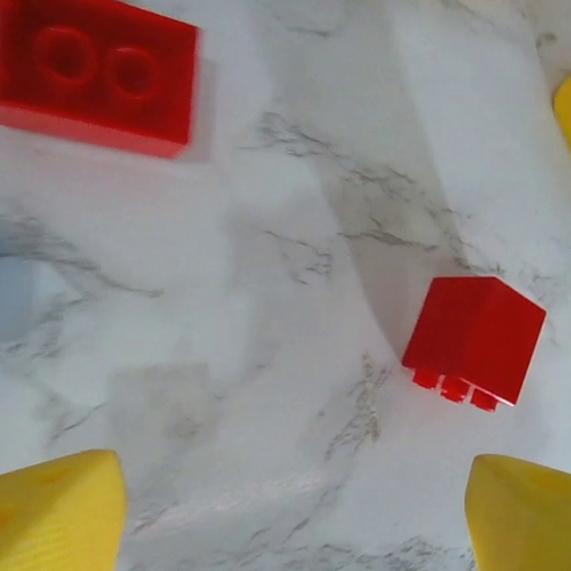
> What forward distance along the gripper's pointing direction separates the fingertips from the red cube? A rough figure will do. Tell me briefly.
The red cube is 8 cm ahead.
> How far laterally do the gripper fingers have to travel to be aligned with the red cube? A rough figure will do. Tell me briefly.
6 cm to the right, more or less.
